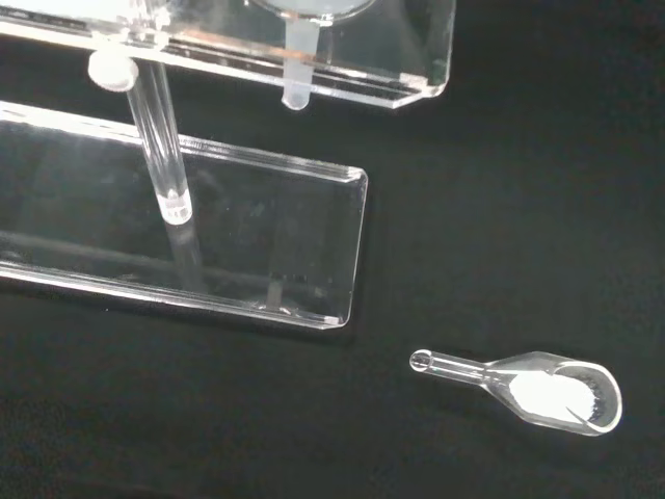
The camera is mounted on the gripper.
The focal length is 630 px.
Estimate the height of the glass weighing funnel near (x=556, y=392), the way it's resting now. around 20 mm
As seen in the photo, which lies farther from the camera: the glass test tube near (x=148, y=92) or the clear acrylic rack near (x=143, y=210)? the clear acrylic rack
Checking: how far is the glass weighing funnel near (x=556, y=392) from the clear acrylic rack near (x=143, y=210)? around 236 mm
